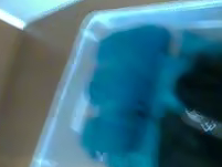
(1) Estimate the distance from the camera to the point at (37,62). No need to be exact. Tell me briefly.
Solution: The depth at the point at (37,62) is 1.02m.
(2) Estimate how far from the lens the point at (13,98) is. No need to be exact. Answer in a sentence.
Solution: As far as I can tell, the point at (13,98) is 1.05m from the camera.
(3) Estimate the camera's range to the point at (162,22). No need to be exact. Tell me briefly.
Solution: The camera is separated from the point at (162,22) by 0.48m.
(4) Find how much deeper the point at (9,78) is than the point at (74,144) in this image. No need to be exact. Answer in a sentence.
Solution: The additional distance from the camera to the point at (9,78), beyond the point at (74,144), is 0.55m.
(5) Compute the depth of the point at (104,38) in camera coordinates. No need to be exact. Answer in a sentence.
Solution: The picture puts the point at (104,38) at a depth of 0.57m.
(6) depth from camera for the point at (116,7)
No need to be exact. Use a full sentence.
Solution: The camera's distance to the point at (116,7) comes out to 0.81m.
